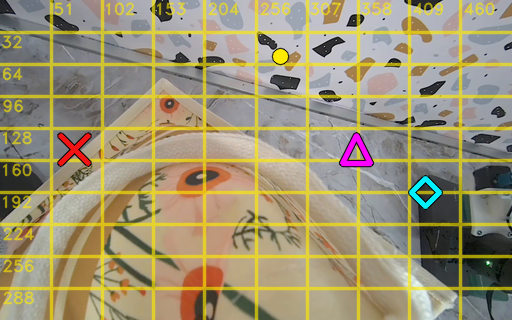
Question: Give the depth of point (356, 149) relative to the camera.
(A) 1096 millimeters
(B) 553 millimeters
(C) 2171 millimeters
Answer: B

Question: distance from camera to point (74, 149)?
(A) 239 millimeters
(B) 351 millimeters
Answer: B

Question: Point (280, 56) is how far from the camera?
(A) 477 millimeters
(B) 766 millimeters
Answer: A

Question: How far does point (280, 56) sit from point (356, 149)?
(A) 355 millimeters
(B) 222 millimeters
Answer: B

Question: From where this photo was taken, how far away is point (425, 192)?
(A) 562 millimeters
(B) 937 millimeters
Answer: A

